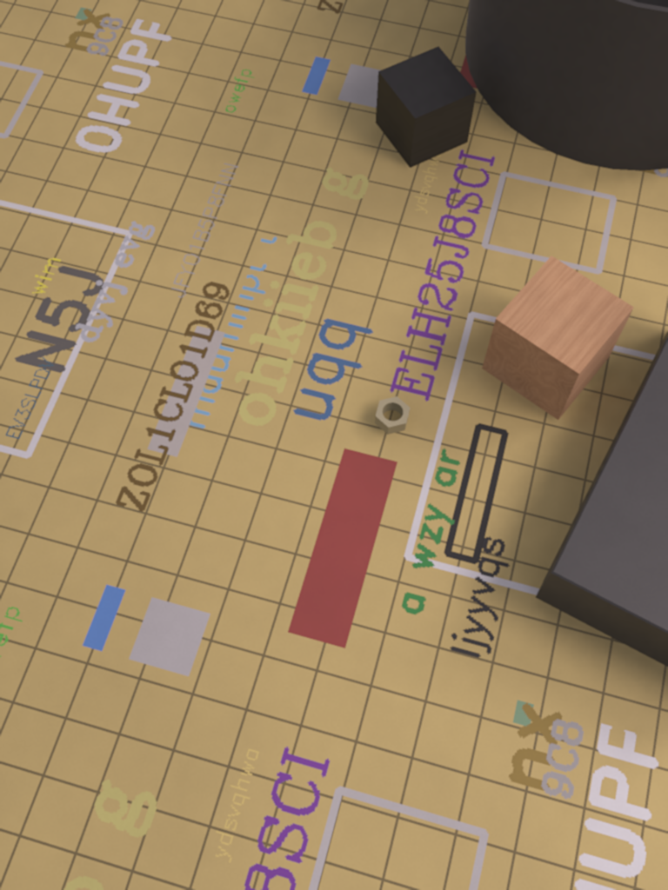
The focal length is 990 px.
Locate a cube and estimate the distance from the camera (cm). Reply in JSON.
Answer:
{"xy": [424, 106], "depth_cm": 55.5}

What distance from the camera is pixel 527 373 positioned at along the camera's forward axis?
0.50 m

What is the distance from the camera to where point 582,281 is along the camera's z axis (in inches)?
19.47

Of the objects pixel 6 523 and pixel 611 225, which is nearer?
pixel 6 523

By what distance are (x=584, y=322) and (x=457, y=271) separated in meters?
0.10

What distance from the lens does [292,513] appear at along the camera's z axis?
49.3 cm

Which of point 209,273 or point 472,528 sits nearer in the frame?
point 472,528

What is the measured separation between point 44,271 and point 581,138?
31.5 cm

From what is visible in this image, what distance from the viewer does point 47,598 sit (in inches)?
18.66

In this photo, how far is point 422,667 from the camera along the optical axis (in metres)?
0.46

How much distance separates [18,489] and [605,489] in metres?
0.29

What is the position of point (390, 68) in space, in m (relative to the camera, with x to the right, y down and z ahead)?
(0.032, -0.215, 0.567)

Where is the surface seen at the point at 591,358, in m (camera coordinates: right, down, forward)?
(0.123, -0.041, 0.475)

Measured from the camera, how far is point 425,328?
539mm

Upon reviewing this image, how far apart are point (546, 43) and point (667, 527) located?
0.27m

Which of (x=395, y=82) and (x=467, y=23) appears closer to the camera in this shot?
(x=395, y=82)

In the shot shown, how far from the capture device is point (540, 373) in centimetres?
49.4

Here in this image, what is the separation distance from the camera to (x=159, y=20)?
0.64 m

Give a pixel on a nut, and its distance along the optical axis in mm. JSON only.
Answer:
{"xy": [396, 407], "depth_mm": 514}
